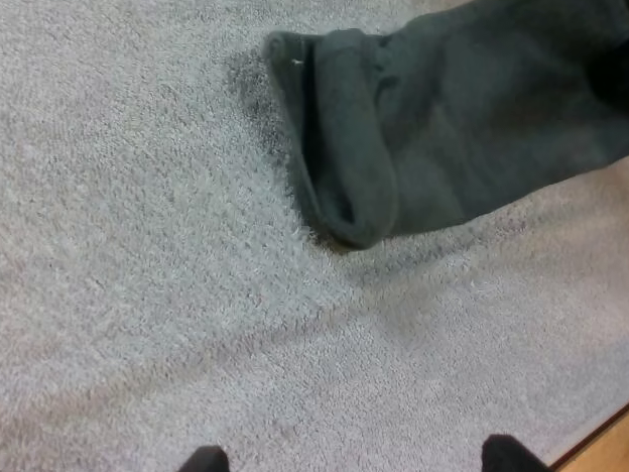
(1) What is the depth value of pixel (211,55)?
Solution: The depth is 14.4 inches.
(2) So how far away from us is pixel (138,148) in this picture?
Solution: Pixel (138,148) sits about 12.8 inches away.
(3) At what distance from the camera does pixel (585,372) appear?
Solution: 17.3 inches, roughly.
